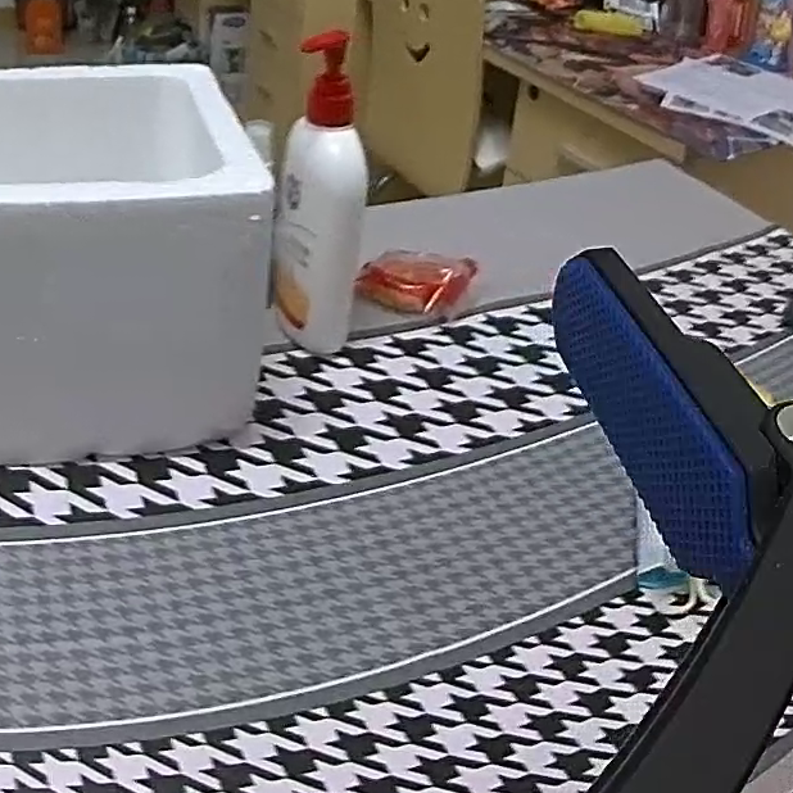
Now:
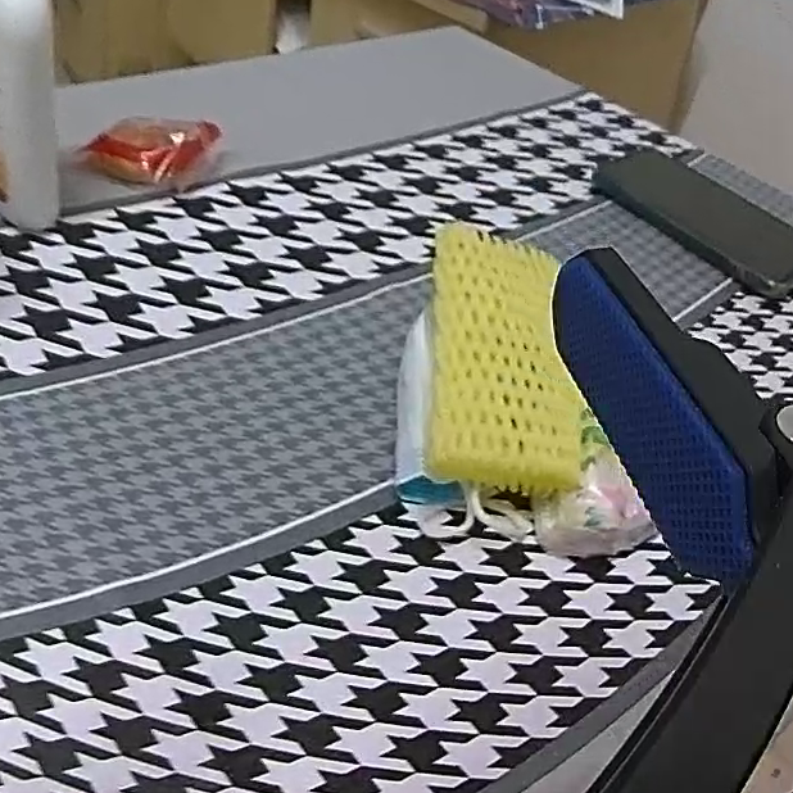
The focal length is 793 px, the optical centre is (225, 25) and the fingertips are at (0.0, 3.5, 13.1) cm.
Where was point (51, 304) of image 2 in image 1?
[348, 422]
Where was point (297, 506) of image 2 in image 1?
[561, 590]
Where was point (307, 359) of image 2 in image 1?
[563, 472]
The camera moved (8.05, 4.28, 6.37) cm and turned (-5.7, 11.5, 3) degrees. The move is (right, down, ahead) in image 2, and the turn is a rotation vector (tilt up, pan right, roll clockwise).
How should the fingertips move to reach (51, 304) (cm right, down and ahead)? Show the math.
Same point in image 1: (348, 422)
Lens distortion: too large to triangulate
Depth by eye ≈ 36.2 cm
Right of the camera ≈ -8.4 cm
Down from the camera ≈ 13.6 cm
Offset = (right, down, depth) − fingertips = (-8.4, 13.6, 36.2) − (0.0, 3.5, 13.1) = (-8.4, 10.1, 23.1) cm
Between the fingers? no
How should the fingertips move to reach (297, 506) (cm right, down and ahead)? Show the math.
Same point in image 1: (561, 590)
Lens distortion: too large to triangulate
Depth by eye ≈ 25.7 cm
Right of the camera ≈ 2.7 cm
Down from the camera ≈ 18.0 cm
Offset = (right, down, depth) − fingertips = (2.7, 18.0, 25.7) − (0.0, 3.5, 13.1) = (2.7, 14.5, 12.6) cm
Between the fingers? no
